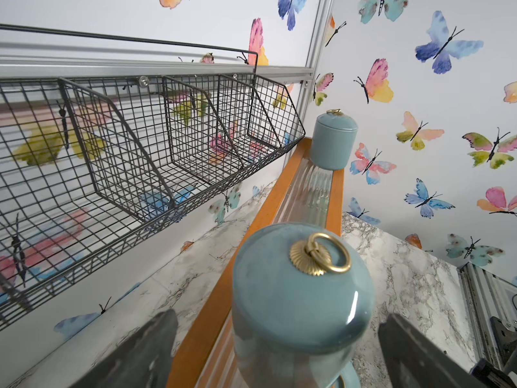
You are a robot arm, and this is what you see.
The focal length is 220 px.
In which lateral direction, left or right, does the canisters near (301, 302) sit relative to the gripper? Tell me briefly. Going by the photo, right.
